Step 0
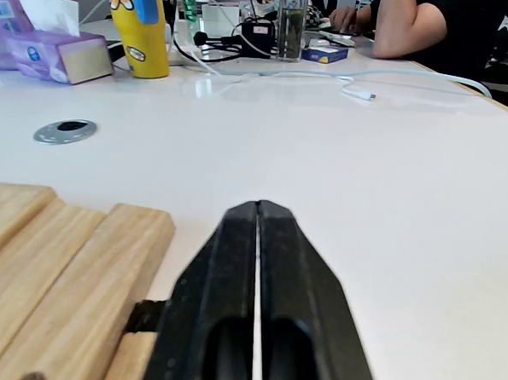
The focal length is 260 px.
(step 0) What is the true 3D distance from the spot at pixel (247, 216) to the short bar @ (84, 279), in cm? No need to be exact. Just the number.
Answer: 9
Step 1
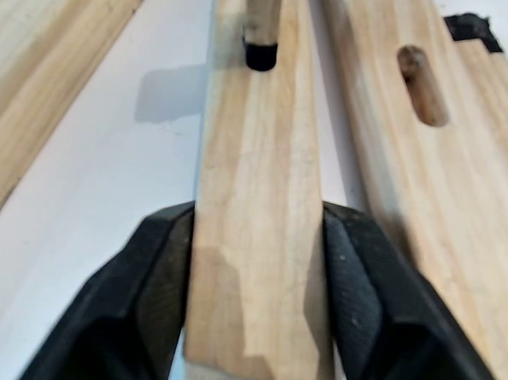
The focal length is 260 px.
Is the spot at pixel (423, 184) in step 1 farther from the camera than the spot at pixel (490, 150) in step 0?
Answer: nope
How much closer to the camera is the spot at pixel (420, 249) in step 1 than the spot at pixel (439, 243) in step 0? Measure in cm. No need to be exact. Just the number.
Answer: 9
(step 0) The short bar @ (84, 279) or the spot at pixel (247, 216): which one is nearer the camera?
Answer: spot at pixel (247, 216)
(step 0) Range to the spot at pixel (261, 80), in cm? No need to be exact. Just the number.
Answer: 51
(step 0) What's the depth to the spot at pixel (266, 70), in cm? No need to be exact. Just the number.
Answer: 58
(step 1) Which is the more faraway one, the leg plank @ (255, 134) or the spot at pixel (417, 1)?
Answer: spot at pixel (417, 1)
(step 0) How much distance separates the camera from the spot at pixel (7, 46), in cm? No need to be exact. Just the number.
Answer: 47
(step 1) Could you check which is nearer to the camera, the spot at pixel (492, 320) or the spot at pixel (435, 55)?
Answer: spot at pixel (492, 320)
